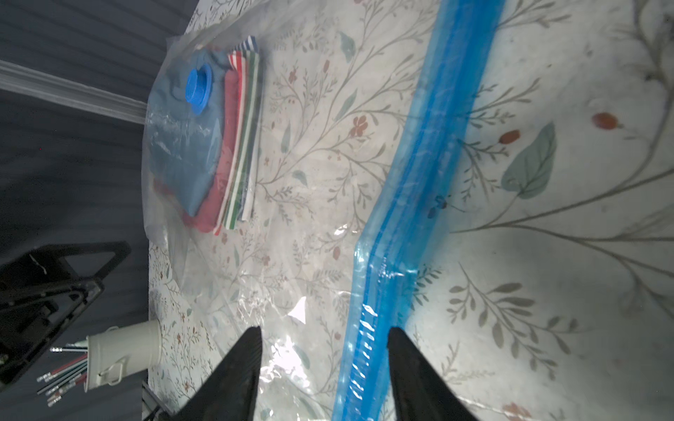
Relative to the camera, the zip strip seen at (x=436, y=146) sits at a depth of 137 millimeters.
The depth of pixel (x=59, y=276) is 238 millimeters.
Pixel (x=373, y=308) lies at roughly 153 millimeters from the camera.
The direct distance between pixel (x=105, y=59) and the zip strip seen at (x=436, y=146) works out to 803 millimeters.
Along the camera's viewing axis, pixel (x=590, y=391) is 96 millimeters out.
